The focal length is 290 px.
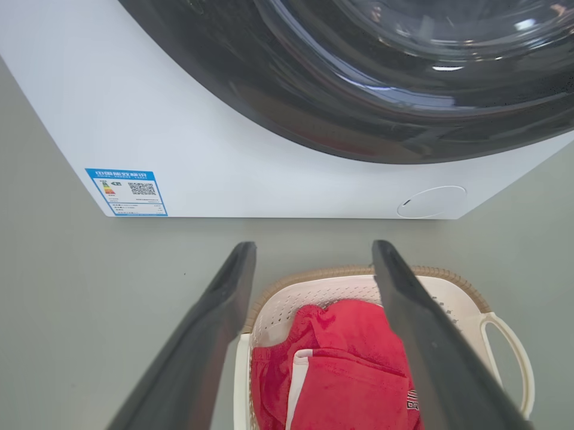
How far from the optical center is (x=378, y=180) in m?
0.382

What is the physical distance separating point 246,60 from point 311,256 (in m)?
0.318

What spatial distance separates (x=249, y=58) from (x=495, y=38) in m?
0.195

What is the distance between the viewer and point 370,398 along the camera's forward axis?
0.310m

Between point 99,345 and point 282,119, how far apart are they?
1.129ft

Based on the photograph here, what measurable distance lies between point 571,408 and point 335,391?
422 millimetres

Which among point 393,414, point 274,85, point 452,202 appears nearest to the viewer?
point 274,85

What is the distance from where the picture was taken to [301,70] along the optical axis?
0.203 m

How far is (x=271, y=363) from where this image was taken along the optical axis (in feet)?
1.169

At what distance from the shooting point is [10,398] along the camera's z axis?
1.099 feet

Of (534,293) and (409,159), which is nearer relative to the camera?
(409,159)

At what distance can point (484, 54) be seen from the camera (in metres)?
0.214

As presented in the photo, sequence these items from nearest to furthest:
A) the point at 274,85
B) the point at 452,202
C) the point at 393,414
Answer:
1. the point at 274,85
2. the point at 393,414
3. the point at 452,202

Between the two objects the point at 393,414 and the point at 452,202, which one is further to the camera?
the point at 452,202

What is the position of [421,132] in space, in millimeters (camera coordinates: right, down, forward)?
(121, -74, 251)

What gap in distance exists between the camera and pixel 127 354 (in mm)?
365

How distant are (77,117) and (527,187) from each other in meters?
0.800

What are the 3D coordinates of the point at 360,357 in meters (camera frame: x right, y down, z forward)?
(0.083, 0.163, 0.331)

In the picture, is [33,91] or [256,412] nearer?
[33,91]

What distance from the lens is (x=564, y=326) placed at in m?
0.466

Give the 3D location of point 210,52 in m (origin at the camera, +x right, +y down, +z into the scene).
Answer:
(-0.047, -0.100, 0.182)

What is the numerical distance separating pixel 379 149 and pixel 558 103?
0.530 ft

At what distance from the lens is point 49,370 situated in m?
0.351
